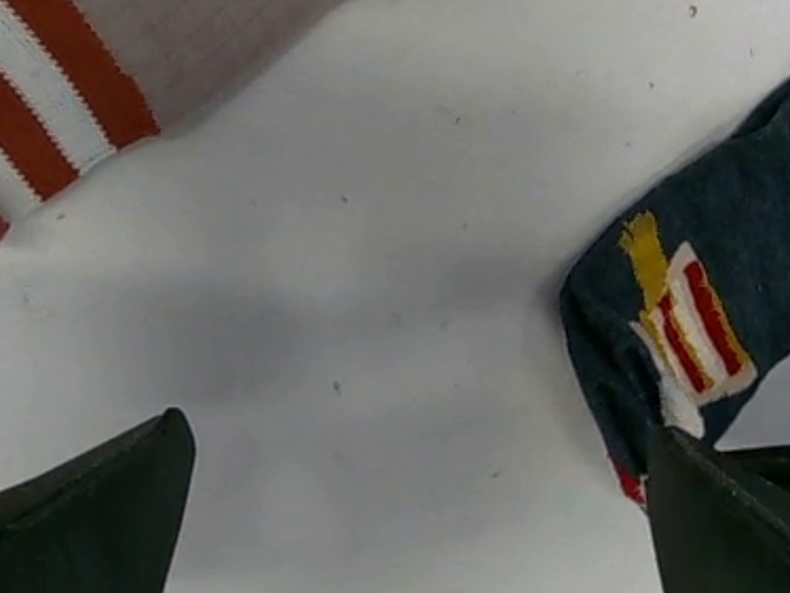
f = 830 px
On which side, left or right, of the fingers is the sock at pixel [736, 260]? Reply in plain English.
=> Right, as far as I can tell.
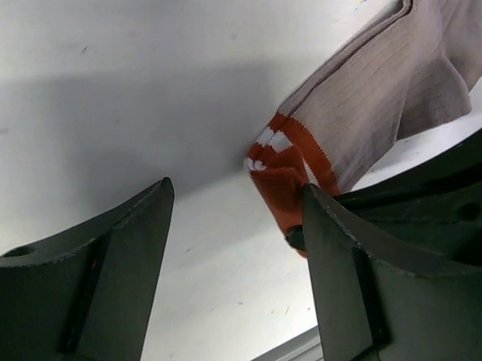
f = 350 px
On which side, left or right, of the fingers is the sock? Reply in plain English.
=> Right, as far as I can tell.
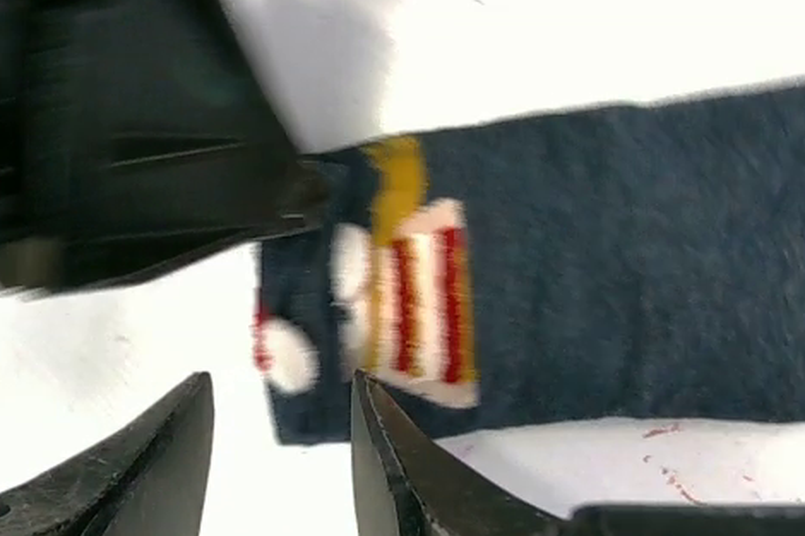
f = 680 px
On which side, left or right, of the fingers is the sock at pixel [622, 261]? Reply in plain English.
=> Right, as far as I can tell.
